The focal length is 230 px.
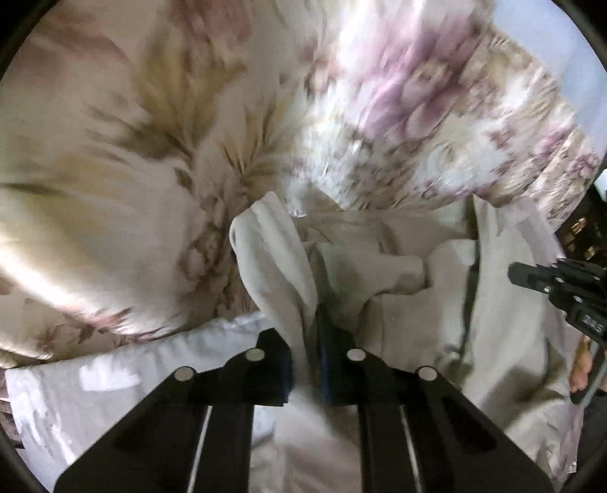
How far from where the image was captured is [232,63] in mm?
102

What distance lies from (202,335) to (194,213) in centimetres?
9.0

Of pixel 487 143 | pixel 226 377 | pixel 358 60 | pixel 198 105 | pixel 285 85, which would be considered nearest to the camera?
pixel 226 377

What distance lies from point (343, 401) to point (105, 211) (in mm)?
109

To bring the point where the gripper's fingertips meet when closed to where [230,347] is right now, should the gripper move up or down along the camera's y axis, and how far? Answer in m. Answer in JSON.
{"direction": "down", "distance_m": 0.037}

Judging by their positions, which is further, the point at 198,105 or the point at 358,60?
the point at 358,60

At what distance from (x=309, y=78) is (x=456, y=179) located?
0.323m

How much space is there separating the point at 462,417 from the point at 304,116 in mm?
228

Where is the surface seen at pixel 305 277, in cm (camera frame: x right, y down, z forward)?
(0.1, 1.5, 12.0)

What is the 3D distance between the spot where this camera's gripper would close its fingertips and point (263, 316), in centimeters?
5.1

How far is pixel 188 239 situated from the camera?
0.438 ft

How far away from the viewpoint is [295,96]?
167mm

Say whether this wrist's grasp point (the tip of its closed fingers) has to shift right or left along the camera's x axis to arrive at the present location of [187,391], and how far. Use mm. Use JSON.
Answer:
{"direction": "left", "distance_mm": 36}

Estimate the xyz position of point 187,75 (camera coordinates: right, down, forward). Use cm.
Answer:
(-5.3, -8.0, 7.5)

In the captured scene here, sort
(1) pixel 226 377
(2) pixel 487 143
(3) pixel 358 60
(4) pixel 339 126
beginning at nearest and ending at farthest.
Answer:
1. (1) pixel 226 377
2. (3) pixel 358 60
3. (4) pixel 339 126
4. (2) pixel 487 143

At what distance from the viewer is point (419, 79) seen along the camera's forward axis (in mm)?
124

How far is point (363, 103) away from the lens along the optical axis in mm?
163

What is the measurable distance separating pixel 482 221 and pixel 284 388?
0.698ft

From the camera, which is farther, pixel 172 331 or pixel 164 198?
pixel 172 331

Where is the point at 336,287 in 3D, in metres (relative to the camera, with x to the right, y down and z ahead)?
(0.020, 0.023, 0.139)

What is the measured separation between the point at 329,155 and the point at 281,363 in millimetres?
204

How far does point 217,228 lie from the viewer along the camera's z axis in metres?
0.168

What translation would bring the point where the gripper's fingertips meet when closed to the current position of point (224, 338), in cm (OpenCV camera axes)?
(-5.8, 3.1, 2.6)

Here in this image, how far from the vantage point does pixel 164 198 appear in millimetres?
98

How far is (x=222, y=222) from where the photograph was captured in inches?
6.83

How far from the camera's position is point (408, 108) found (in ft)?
0.490
